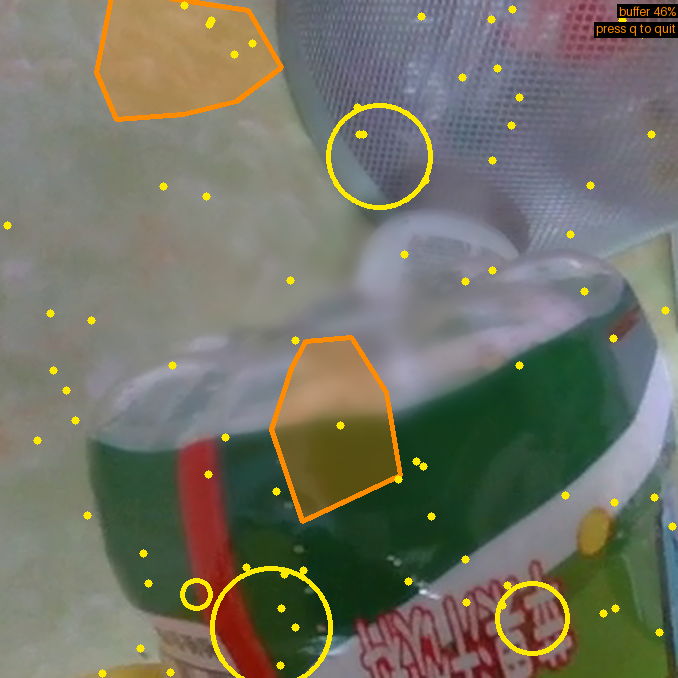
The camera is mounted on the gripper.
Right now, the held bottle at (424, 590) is 2 centimetres from the gripper tips.
